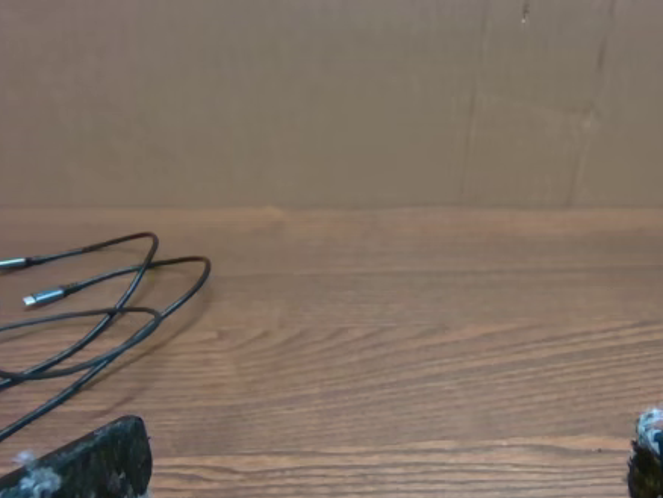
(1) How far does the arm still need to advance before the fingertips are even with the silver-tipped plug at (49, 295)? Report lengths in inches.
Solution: 11.7
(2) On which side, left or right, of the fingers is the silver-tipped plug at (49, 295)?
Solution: left
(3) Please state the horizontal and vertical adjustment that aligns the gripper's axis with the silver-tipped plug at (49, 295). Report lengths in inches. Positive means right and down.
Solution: -11.8, 5.1
